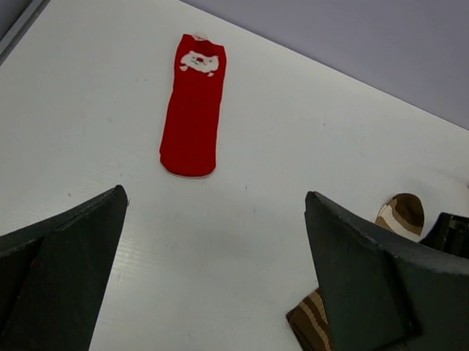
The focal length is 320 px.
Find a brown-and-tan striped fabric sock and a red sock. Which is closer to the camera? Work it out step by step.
Brown-and-tan striped fabric sock: at (401, 215), depth ≈ 52.2 cm
Red sock: at (188, 147), depth ≈ 45.4 cm
Compare the depths: 45.4 < 52.2
Closer: red sock
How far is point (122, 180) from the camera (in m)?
0.410
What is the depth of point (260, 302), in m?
0.405
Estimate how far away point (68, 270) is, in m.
0.096
